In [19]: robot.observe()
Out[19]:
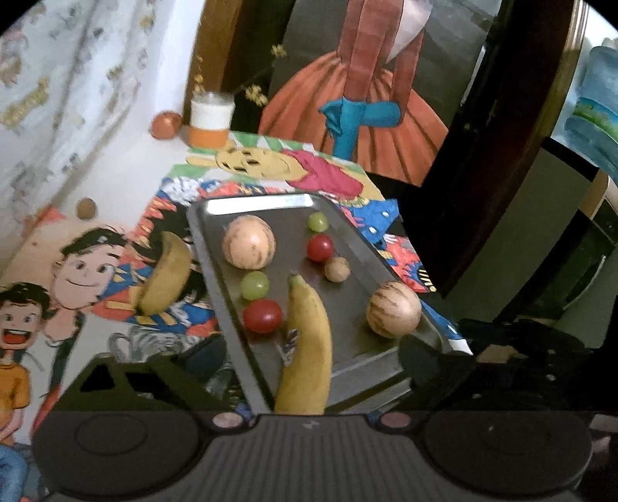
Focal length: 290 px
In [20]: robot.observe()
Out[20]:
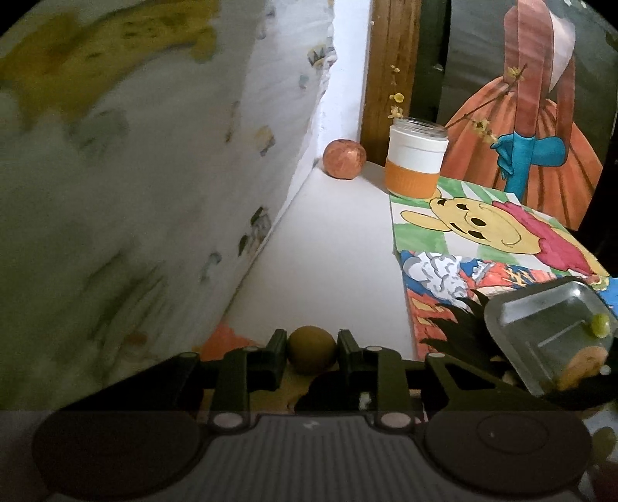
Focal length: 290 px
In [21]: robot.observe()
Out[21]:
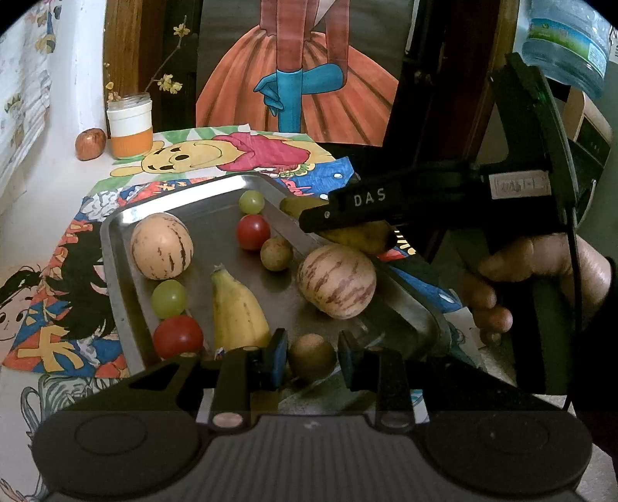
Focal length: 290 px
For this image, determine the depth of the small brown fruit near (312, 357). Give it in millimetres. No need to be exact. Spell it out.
one hundred thirty-six millimetres
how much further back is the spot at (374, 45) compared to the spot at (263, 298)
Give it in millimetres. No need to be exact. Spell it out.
four hundred twenty-eight millimetres
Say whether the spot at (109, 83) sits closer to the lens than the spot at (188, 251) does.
no
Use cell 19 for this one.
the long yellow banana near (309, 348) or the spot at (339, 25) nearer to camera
the long yellow banana near (309, 348)
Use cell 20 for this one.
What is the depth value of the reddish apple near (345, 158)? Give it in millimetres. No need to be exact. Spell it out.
three hundred eighty-five millimetres
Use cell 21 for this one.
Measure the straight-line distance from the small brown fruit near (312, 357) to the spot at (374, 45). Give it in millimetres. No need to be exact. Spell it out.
eight hundred seventy-seven millimetres
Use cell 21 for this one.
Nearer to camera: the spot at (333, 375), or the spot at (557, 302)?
the spot at (557, 302)
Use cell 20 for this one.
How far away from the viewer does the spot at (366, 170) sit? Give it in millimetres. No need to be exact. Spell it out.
four hundred forty-three millimetres
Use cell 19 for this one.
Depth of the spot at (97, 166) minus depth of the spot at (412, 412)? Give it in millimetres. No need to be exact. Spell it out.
two hundred seventy-five millimetres
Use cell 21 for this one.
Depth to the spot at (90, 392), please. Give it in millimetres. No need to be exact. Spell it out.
one hundred twenty-six millimetres
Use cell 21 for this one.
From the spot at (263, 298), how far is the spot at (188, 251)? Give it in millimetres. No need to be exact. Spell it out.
seventy millimetres
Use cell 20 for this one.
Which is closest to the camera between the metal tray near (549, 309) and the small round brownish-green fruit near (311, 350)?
the small round brownish-green fruit
